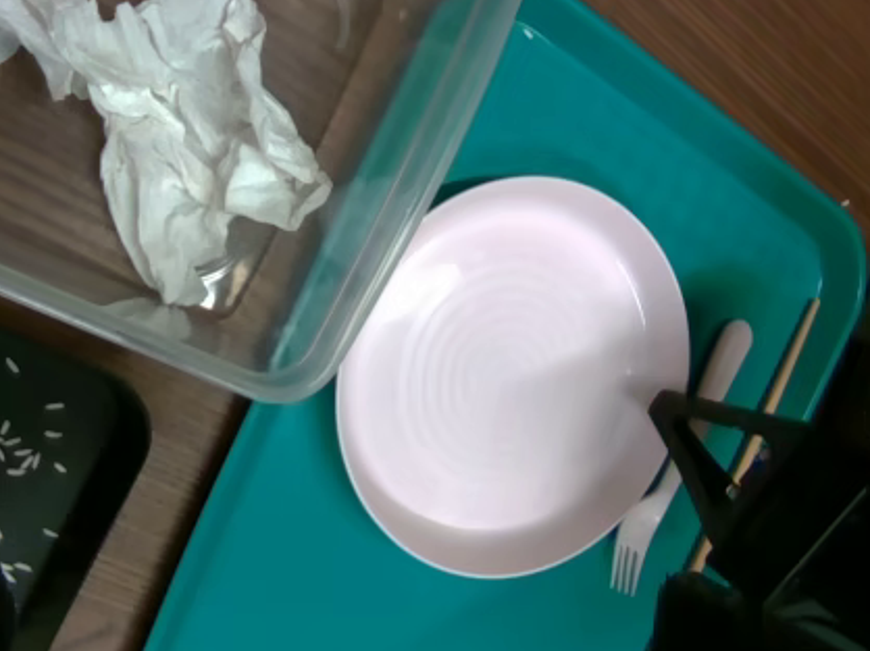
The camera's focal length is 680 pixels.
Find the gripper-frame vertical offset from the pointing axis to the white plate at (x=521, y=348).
Move 0.067 m down.

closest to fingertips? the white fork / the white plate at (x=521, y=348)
The white plate — that one's closer.

